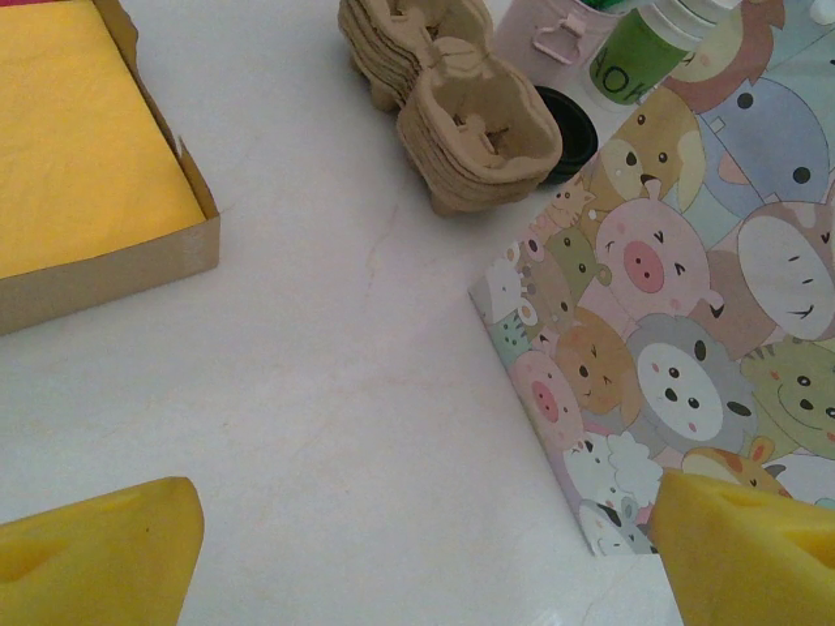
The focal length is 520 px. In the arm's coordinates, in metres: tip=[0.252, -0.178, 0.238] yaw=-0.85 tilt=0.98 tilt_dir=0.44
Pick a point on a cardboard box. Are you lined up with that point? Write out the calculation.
Cardboard box: at (39, 296)
Where the gripper would land if it went straight down: (272, 550)
Gap right in the picture ~ -0.134 m
Gap up in the picture ~ 0.112 m
Picture right, in the arm's axes = (cos(yaw), sin(yaw)) = (cos(-0.85), sin(-0.85)) = (0.660, -0.751)
Picture up, in the arm's axes = (-sin(yaw), cos(yaw)) = (0.751, 0.660)
Move = gap right * picture right + gap up * picture up = -0.134 * (0.660, -0.751) + 0.112 * (0.751, 0.660) = (-0.004, 0.175) m
Target = tip + move = (0.252, -0.178) + (-0.004, 0.175) = (0.248, -0.003) m
Length of the move = sqrt((-0.004)**2 + 0.175**2) = 0.175 m
Lined up (within 0.02 m)? 0.175 >= 0.02, so no
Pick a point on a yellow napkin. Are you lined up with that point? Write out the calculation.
Yellow napkin: at (94, 185)
Where the gripper would land if it went straight down: (272, 550)
Gap right in the picture ~ -0.132 m
Gap up in the picture ~ 0.194 m
Picture right, in the arm's axes = (cos(yaw), sin(yaw)) = (cos(-0.85), sin(-0.85)) = (0.660, -0.751)
Picture up, in the arm's axes = (-sin(yaw), cos(yaw)) = (0.751, 0.660)
Move = gap right * picture right + gap up * picture up = -0.132 * (0.660, -0.751) + 0.194 * (0.751, 0.660) = (0.059, 0.227) m
Target = tip + move = (0.252, -0.178) + (0.059, 0.227) = (0.311, 0.049) m
Length of the move = sqrt(0.059**2 + 0.227**2) = 0.235 m
Lined up (within 0.02 m)? 0.235 >= 0.02, so no
